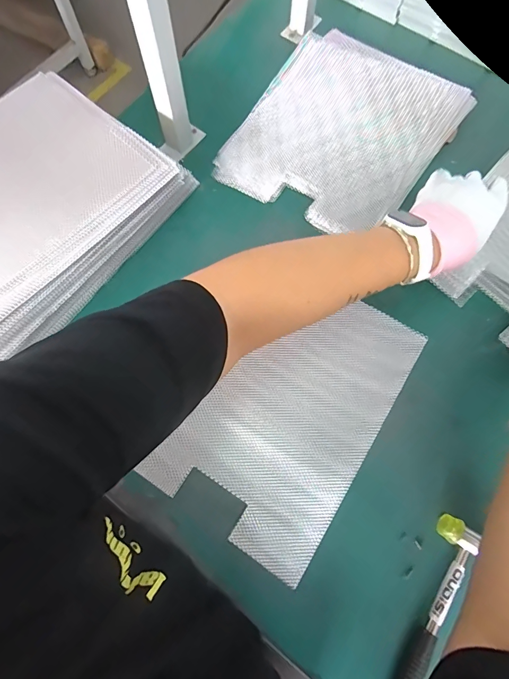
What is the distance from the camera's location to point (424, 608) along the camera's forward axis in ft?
1.277

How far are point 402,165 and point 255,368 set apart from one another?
14.41 inches

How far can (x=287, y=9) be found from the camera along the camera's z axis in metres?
0.642

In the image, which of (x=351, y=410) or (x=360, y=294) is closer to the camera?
(x=360, y=294)

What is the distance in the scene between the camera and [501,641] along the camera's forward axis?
0.841 ft

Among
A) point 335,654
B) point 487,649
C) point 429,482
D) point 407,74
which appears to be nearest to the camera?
point 487,649

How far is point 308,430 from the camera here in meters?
0.452

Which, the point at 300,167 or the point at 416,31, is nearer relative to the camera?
the point at 300,167

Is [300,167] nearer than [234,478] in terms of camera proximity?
No

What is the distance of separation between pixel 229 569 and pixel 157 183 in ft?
1.478

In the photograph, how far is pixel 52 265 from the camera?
0.413 metres

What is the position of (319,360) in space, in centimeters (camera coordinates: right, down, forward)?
(8.2, 2.6, 46.6)

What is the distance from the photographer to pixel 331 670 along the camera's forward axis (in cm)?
37.8

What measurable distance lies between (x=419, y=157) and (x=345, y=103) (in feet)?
0.472

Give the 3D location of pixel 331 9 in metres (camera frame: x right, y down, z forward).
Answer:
(0.138, -0.589, 0.660)

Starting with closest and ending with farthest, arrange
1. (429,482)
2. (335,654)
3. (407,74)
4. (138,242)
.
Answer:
(335,654) < (429,482) < (138,242) < (407,74)

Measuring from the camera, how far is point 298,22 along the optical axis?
24.98 inches

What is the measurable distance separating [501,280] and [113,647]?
0.532 meters

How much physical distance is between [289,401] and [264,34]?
0.645 meters

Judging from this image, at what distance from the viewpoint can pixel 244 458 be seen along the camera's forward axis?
1.454 ft

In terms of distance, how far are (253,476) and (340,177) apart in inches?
16.76

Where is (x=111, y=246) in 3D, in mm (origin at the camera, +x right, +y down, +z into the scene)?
(-176, -115, 456)

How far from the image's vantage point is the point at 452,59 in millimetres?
641
